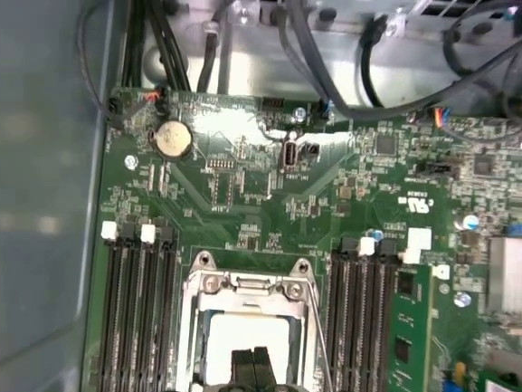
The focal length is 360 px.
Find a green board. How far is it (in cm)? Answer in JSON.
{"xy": [393, 180], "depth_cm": 20.7}
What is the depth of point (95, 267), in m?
0.20
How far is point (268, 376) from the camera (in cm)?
12.5
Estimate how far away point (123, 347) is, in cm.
19.5
